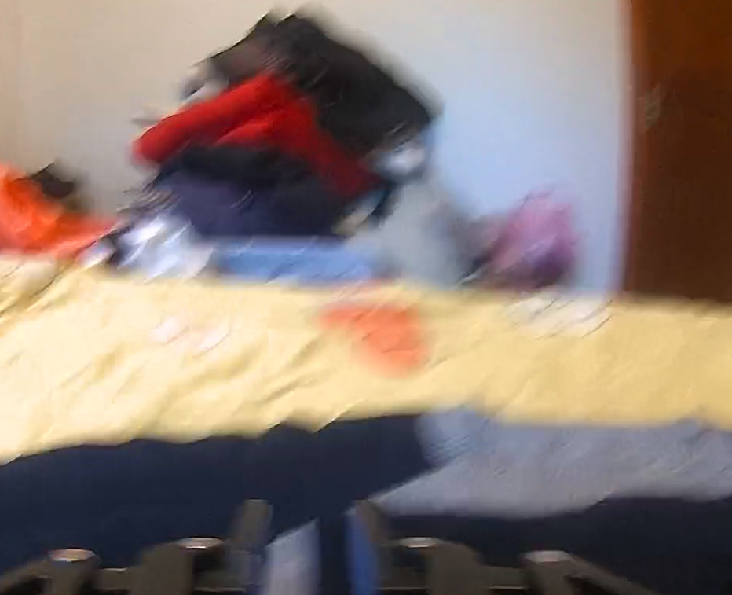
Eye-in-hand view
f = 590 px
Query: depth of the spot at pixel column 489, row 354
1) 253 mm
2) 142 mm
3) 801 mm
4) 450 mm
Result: 4
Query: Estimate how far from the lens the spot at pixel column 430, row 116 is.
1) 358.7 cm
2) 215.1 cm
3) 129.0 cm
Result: 2
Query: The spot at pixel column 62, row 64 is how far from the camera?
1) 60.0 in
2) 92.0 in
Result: 2
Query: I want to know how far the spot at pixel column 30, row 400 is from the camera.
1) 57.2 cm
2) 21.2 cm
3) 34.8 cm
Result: 3
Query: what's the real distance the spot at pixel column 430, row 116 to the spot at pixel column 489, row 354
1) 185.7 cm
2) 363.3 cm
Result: 1
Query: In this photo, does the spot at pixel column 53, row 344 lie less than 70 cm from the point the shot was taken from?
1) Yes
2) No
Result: 1
